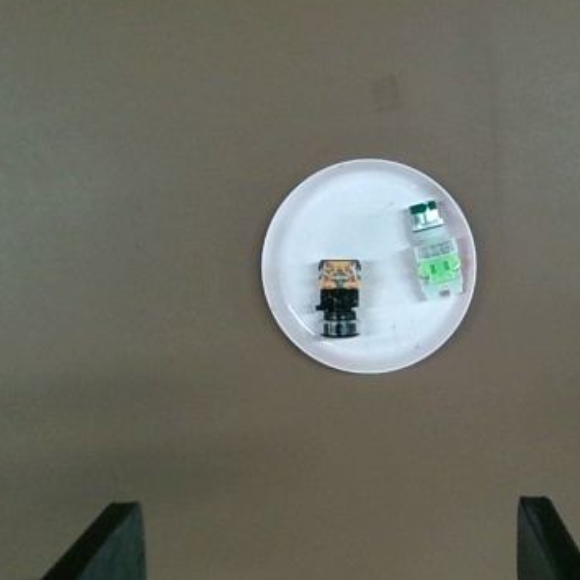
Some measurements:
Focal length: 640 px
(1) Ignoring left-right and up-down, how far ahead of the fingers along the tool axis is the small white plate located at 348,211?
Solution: Roughly 0.397 m.
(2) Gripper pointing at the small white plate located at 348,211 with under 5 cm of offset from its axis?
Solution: No.
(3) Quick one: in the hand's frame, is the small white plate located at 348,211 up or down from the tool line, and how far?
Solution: Up: 0.083 m.
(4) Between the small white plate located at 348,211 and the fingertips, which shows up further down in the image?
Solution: The fingertips.
